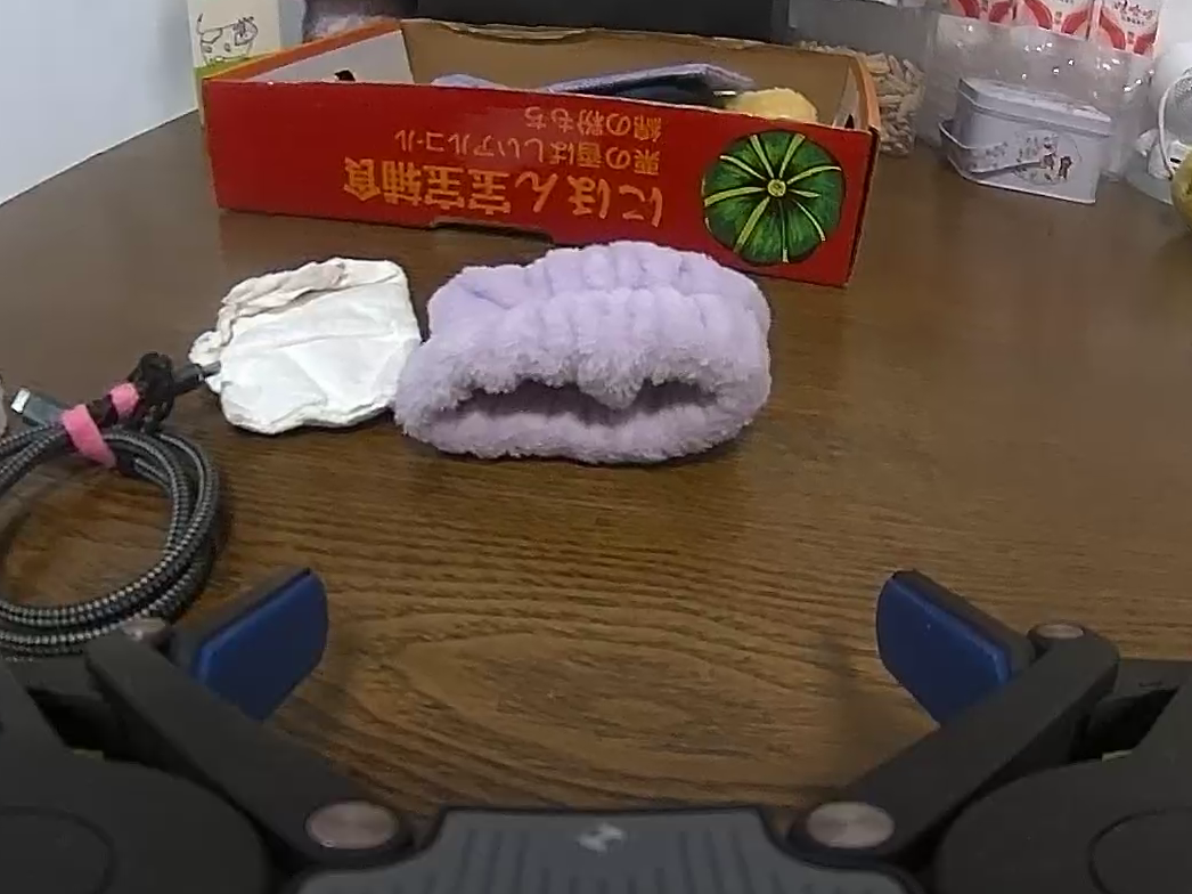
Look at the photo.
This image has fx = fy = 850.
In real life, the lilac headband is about 9.5 centimetres long.
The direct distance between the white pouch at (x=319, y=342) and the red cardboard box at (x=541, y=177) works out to 13.3 centimetres.
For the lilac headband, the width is 6.1 centimetres.
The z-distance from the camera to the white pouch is 27.0 centimetres.
